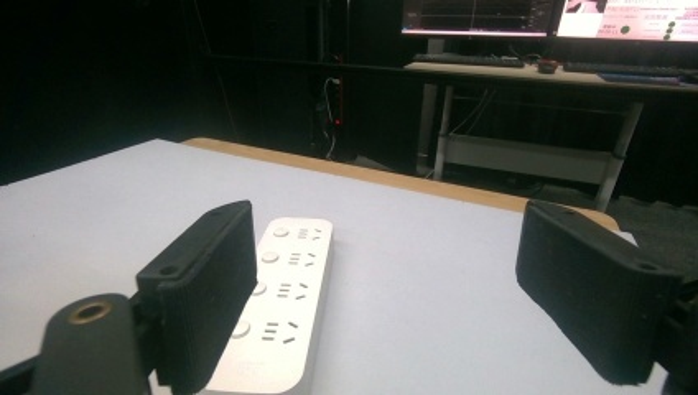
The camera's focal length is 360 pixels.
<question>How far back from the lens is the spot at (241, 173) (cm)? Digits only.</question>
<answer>58</answer>
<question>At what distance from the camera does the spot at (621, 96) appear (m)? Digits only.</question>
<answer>1.05</answer>
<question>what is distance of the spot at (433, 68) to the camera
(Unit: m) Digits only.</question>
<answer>1.35</answer>
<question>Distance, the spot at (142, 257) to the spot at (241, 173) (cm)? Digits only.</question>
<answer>24</answer>
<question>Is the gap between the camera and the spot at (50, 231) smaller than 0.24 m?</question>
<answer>no</answer>
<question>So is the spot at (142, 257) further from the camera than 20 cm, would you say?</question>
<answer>yes</answer>
